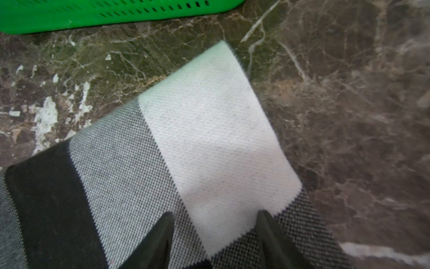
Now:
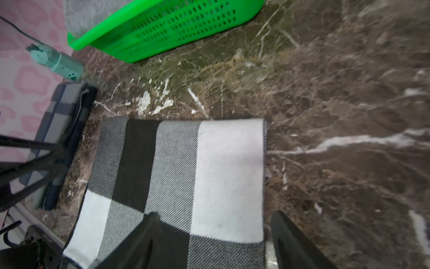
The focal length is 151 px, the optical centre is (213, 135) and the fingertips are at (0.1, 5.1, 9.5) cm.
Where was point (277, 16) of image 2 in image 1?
[277, 13]
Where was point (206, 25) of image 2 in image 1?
[153, 2]
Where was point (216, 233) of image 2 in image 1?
out of view
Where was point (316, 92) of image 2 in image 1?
[328, 165]
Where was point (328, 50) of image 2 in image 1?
[350, 98]
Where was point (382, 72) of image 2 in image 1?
[420, 155]
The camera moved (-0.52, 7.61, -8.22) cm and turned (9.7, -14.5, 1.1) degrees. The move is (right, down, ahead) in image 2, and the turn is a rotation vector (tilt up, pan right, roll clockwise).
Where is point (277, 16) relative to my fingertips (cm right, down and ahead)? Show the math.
Match in image 1: (277, 13)
Lens distortion: small
Without the rotation = (277, 13) rotated by (-9.7, 14.5, -1.1) degrees = (315, 36)
Parallax in x = 315 - 277 = 38 px
Pixels from centre = 315 - 213 = 102 px
Depth = (focal length * move right - pixels from centre * move ahead) / parallax = (151 * (-0.52) - 102 * (-8.22)) / 38 = (-78.52 - (-838.44)) / 38 = 759.92 / 38 = 20.0 cm
Right of the camera ~ 8.6 cm
Down from the camera ~ -14.8 cm
Offset = (right, down, depth) - fingertips = (8.6, -14.8, 20.0) - (0.1, 5.1, 9.5) = (8.5, -19.9, 10.5) cm
If I closed now, would that point be between the fingertips? no
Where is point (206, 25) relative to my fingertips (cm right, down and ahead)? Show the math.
Match in image 1: (153, 2)
Lens distortion: small, but non-square pixels can throw off triangulation
Depth by eye ~ 21.8 cm
Right of the camera ~ -1.0 cm
Down from the camera ~ -14.8 cm
Offset = (right, down, depth) - fingertips = (-1.0, -14.8, 21.8) - (0.1, 5.1, 9.5) = (-1.1, -19.9, 12.3) cm
If I closed now, would that point be between the fingertips? no
